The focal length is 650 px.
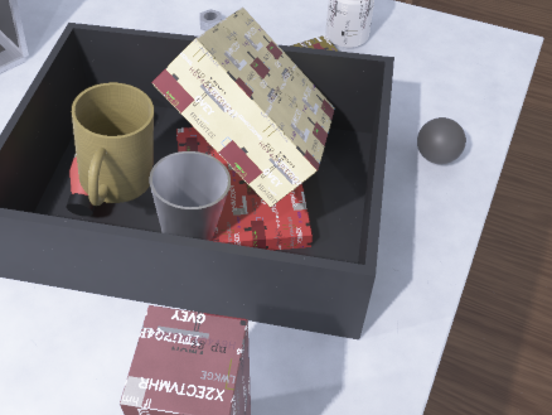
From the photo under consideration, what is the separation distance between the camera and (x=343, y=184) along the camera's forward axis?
789 millimetres

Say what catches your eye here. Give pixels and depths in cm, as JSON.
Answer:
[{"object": "mug", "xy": [114, 153], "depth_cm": 62.6}, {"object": "ball", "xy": [441, 140], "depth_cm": 77.3}, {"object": "box", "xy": [190, 399], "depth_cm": 41.4}]

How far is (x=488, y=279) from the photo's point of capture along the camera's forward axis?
1.73 m

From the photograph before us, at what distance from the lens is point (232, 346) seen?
1.432 feet

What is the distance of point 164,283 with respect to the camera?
647 mm

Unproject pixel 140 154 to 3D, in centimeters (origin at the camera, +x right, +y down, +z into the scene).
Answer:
(-13.6, -5.3, 64.8)

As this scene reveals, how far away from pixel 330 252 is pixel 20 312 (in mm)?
339

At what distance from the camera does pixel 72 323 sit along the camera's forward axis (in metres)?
0.67

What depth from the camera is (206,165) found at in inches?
26.97

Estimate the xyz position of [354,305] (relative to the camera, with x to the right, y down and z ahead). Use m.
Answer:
(0.073, 0.092, 0.617)

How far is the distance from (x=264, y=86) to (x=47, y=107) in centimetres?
28.5

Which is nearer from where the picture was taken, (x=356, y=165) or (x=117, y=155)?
(x=117, y=155)

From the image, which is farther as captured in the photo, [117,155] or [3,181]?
[3,181]

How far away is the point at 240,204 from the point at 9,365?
0.960ft

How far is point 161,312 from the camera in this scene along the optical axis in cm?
45.1

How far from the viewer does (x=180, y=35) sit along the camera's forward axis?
2.546ft

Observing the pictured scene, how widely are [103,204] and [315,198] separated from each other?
0.824ft

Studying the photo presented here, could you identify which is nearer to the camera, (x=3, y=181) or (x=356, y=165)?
(x=3, y=181)
